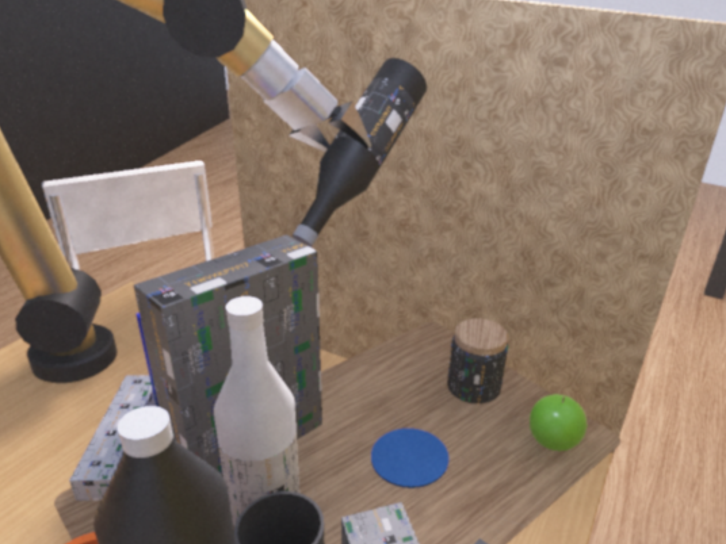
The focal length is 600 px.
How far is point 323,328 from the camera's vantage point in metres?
1.44

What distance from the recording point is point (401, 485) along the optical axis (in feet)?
2.40

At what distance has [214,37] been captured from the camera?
71.4cm

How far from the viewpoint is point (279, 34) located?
3.832ft

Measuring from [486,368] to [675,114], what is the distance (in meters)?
0.48

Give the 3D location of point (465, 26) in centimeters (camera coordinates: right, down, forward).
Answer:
(16.8, -39.8, 97.9)

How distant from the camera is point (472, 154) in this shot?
1.06m

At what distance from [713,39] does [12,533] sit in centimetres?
107.1

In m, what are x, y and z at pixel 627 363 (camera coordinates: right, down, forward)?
(0.495, 0.171, 1.064)

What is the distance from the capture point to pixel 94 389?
90.0 cm

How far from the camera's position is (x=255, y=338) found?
1.771 feet

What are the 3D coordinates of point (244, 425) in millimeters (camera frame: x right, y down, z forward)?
(-108, 143, 558)

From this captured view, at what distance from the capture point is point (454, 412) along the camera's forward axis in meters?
0.85

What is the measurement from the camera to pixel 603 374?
1.10 m
